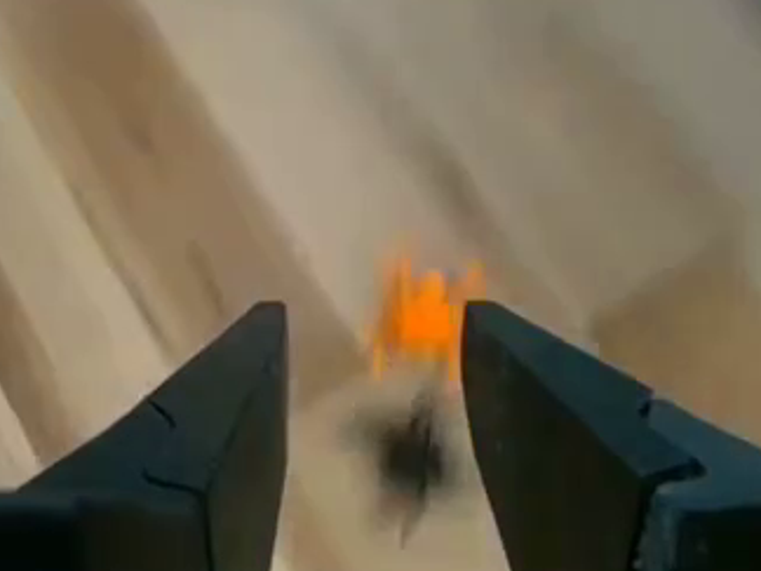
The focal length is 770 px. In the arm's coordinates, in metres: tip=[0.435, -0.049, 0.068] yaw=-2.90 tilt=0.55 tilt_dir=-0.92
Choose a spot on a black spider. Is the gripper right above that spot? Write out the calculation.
Black spider: pixel (405, 452)
Going straight down, the gripper lands at: (431, 326)
Offset right in the picture ≈ -0.007 m
Offset up in the picture ≈ -0.029 m
Picture right, in the arm's axes = (cos(yaw), sin(yaw)) = (cos(-2.90), sin(-2.90)) = (-0.971, -0.239)
Picture up, in the arm's axes = (-sin(yaw), cos(yaw)) = (0.239, -0.971)
Move = offset right · picture right + offset up · picture up = -0.007 · (-0.971, -0.239) + (-0.029) · (0.239, -0.971) = (0.000, 0.030) m
Target = tip + move = (0.435, -0.049) + (0.000, 0.030) = (0.435, -0.019) m
Distance to move = √(0.000² + 0.030²) = 0.030 m
Lined up (within 0.02 m)? 0.030 ≥ 0.02, so no
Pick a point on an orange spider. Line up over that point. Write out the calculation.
Orange spider: pixel (421, 308)
Going straight down, the gripper lands at: (431, 326)
Offset right in the picture ≈ -0.002 m
Offset up in the picture ≈ 0.005 m
Picture right, in the arm's axes = (cos(yaw), sin(yaw)) = (cos(-2.90), sin(-2.90)) = (-0.971, -0.239)
Picture up, in the arm's axes = (-sin(yaw), cos(yaw)) = (0.239, -0.971)
Move = offset right · picture right + offset up · picture up = -0.002 · (-0.971, -0.239) + 0.005 · (0.239, -0.971) = (0.003, -0.004) m
Target = tip + move = (0.435, -0.049) + (0.003, -0.004) = (0.438, -0.053) m
Distance to move = √(0.003² + (-0.004)²) = 0.005 m
Lined up already (within 0.02 m)? 0.005 < 0.02, so yes
